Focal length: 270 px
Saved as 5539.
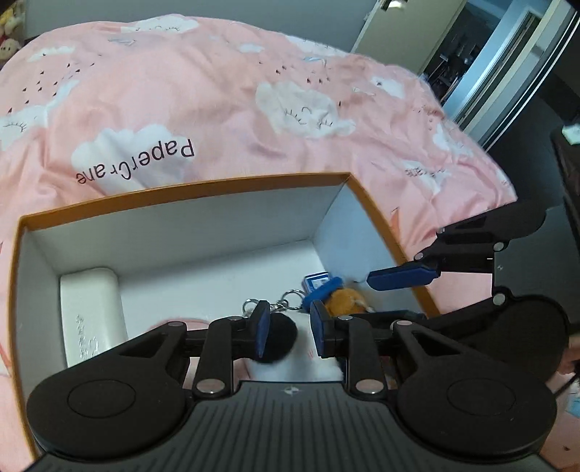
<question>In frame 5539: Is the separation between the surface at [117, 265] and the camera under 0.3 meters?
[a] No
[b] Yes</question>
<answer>b</answer>
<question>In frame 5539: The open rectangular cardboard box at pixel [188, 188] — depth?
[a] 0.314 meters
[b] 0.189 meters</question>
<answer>b</answer>
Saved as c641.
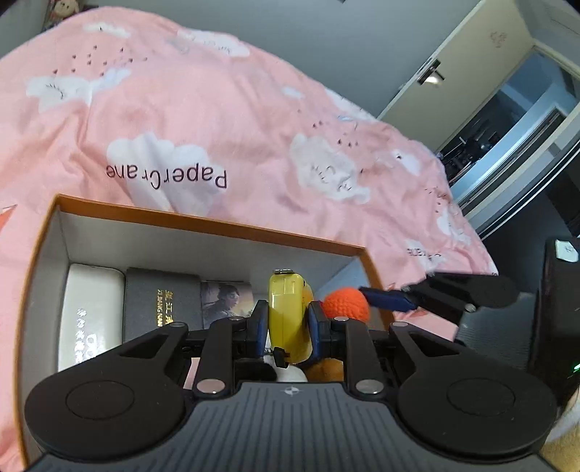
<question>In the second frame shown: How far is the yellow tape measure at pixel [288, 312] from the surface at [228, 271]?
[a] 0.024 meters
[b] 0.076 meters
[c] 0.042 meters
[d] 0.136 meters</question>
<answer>d</answer>
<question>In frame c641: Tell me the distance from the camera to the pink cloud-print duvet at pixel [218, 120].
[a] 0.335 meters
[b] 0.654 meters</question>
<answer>a</answer>
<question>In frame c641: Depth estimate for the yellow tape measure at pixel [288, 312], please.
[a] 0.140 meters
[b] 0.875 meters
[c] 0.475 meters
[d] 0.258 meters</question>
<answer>a</answer>
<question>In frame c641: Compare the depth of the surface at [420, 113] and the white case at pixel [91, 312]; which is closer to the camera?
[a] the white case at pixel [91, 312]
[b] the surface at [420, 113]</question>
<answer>a</answer>
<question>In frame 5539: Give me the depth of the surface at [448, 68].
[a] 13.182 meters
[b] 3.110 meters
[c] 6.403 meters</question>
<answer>b</answer>
